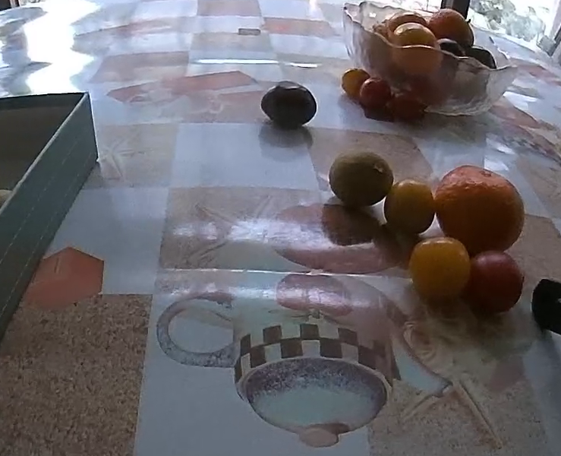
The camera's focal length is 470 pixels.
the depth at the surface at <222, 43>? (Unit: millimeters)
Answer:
365
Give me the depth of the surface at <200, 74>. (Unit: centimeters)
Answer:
30.6
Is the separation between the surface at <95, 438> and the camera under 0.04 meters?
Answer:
No
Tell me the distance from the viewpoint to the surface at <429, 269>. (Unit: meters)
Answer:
0.156
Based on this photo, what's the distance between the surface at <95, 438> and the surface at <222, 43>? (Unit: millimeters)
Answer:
330
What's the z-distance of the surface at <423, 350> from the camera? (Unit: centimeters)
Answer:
14.7
